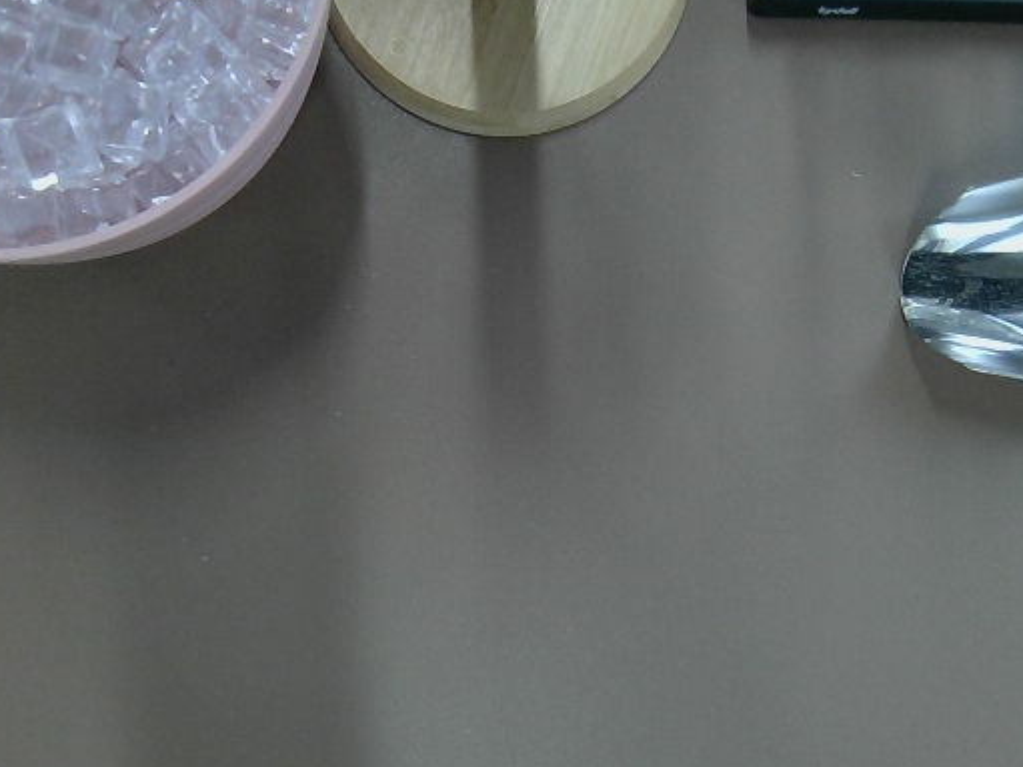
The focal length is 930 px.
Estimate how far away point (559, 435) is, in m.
0.369
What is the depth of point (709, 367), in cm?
37.1
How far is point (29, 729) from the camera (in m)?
0.358
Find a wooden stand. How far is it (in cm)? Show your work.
Pixel: (489, 47)
Edges: (343, 47), (665, 47)
Span in the image = 665 - 343 = 322 px
True span ~ 12.8 cm
Depth = focal length * true span / span in the image = 930 * 12.8 / 322 = 37.0 cm
